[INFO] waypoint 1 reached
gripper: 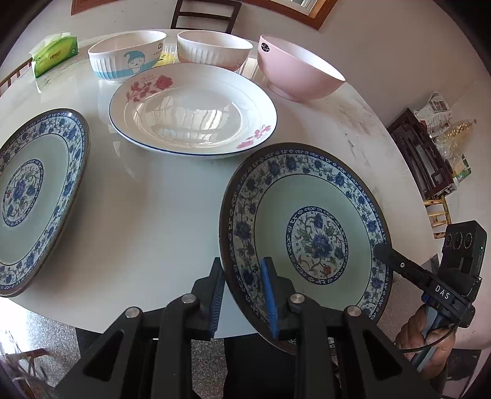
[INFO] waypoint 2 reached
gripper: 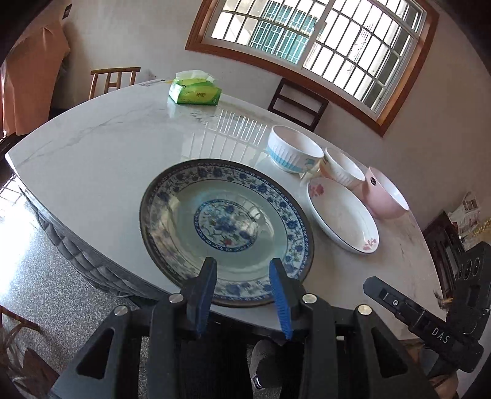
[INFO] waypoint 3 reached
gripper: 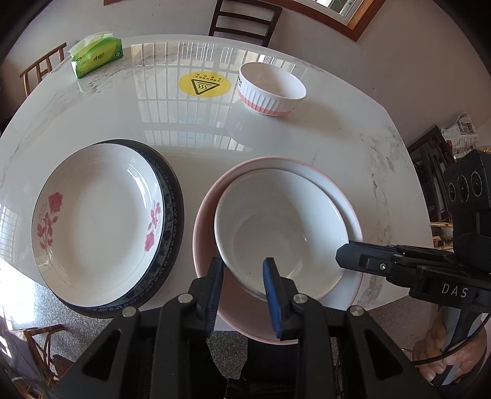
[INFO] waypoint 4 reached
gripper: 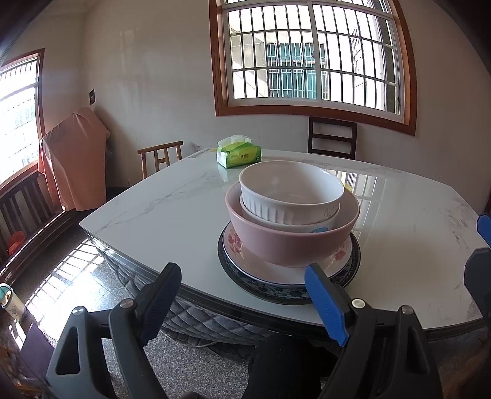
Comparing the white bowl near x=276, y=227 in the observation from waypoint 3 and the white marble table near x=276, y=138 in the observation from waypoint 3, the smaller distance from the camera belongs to the white bowl.
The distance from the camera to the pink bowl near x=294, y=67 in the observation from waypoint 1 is 205 millimeters.
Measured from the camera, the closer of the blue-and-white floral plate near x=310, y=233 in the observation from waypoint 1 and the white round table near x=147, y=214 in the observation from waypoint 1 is the white round table.
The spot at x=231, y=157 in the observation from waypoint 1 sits 196 millimeters from the camera.
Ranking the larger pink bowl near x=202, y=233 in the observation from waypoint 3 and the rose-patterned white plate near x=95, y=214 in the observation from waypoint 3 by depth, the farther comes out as the rose-patterned white plate.
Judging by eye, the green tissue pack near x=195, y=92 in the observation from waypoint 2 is 437 millimeters from the camera.
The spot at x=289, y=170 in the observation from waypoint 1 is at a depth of 183 millimeters.
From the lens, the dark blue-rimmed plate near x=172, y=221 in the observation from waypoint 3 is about 156 millimeters away.
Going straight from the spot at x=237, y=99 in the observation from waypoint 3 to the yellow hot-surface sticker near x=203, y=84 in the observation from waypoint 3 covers 72 millimeters.
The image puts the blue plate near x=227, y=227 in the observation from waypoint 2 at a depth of 223 millimeters.
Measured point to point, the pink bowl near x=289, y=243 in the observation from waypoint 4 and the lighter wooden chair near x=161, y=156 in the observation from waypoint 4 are 1602 millimeters apart.
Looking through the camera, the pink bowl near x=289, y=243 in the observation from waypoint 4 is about 153 millimeters away.
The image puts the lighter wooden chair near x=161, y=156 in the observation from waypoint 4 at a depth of 1481 millimeters.
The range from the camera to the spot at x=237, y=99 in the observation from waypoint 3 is 277 millimeters.
